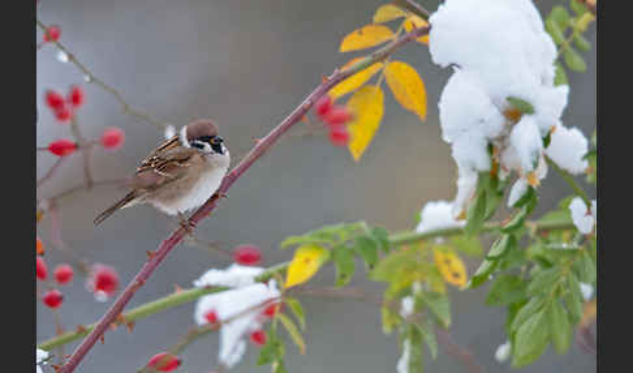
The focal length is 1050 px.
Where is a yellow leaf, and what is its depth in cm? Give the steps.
Position in the image: (365, 118)
Opposite edges: (354, 159), (371, 86)
Size in pixels = √((371 − 354)² + (159 − 86)²) = 75 px
Real size ≈ 5.4 cm
Distance = focal length × real size ÷ size in pixels = 1050 × 5.4 ÷ 75 = 75.6 cm
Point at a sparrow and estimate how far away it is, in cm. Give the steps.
Position in the image: (179, 172)
Opposite edges: (95, 224), (223, 140)
Size in pixels = √((223 − 95)² + (224 − 140)²) = 153 px
Real size ≈ 13.7 cm
Distance = focal length × real size ÷ size in pixels = 1050 × 13.7 ÷ 153 = 94.0 cm
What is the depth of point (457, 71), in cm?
67.4
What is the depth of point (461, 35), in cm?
68.0
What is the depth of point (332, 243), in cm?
79.9
